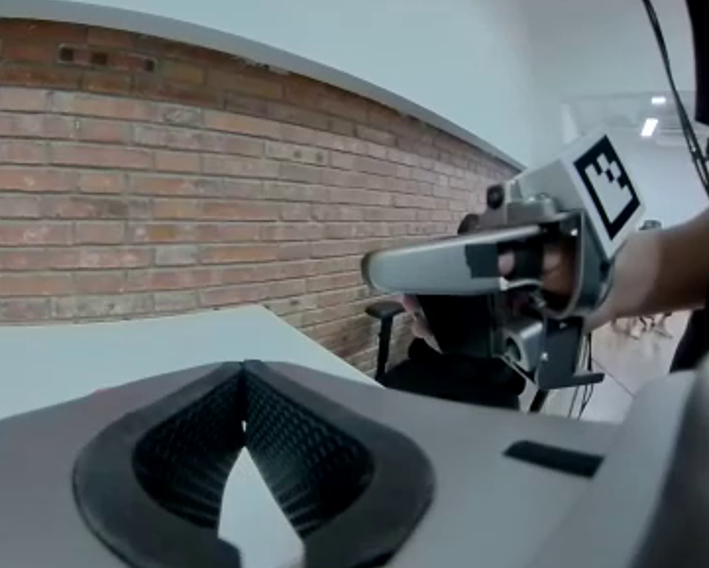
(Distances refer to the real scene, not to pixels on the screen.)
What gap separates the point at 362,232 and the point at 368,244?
0.193 feet

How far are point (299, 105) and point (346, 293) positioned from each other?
2.158 ft

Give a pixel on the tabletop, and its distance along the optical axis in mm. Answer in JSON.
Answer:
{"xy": [52, 364], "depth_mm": 338}

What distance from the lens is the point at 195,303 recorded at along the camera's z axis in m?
0.678

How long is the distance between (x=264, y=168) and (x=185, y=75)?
0.315 meters

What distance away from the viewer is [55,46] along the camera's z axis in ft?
0.867

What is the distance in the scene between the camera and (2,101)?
226 millimetres

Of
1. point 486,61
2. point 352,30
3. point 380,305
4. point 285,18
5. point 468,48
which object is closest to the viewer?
point 285,18

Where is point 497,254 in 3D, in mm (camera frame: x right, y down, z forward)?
(85, -15, 181)

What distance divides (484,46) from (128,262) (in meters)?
1.910

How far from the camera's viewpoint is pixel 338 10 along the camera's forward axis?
624 millimetres

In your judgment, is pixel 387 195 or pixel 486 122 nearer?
pixel 387 195

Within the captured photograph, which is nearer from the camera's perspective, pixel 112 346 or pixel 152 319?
pixel 112 346

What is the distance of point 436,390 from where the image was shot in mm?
1167

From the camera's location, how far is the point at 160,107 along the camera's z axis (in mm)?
479

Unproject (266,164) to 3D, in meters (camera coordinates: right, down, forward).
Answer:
(-0.223, -0.320, 0.725)

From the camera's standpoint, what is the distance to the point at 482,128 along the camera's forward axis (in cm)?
138.7

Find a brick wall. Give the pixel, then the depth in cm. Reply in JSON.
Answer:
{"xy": [110, 171], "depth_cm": 44.5}

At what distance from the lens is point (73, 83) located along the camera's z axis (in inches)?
12.76
